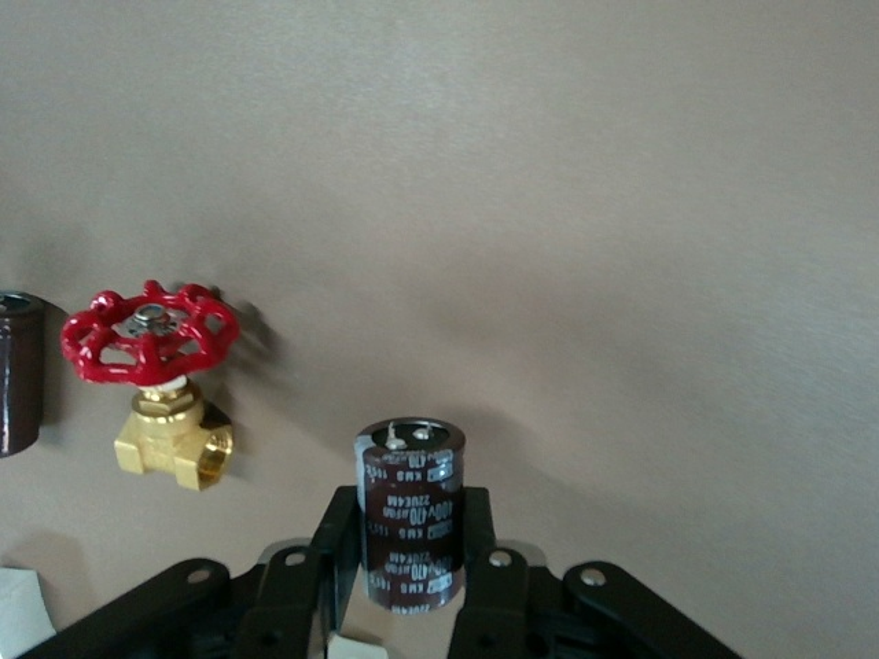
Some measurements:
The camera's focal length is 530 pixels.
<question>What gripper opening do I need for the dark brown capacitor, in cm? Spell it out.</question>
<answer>Three centimetres</answer>
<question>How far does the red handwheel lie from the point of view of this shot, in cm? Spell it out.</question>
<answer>Sixteen centimetres</answer>
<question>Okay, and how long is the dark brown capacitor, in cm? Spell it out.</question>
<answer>Five centimetres</answer>
